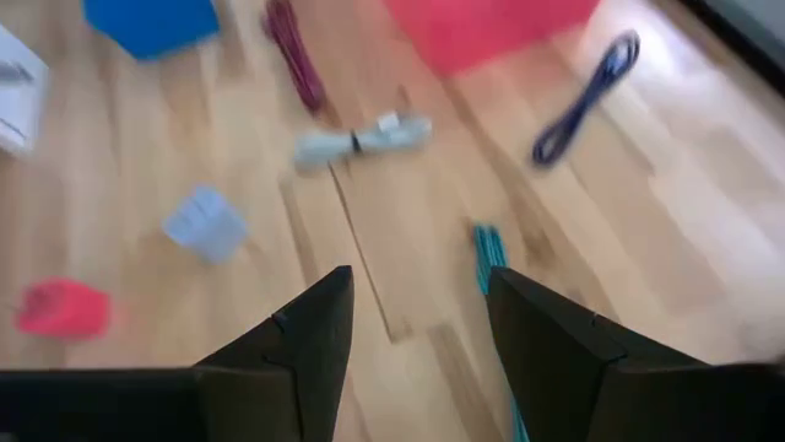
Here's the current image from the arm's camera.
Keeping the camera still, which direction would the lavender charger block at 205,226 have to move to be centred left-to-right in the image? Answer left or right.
Right
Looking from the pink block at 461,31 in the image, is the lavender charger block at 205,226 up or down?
Down
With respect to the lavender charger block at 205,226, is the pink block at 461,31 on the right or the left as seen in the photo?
Right
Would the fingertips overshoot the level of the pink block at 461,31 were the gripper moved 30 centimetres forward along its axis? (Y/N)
Y
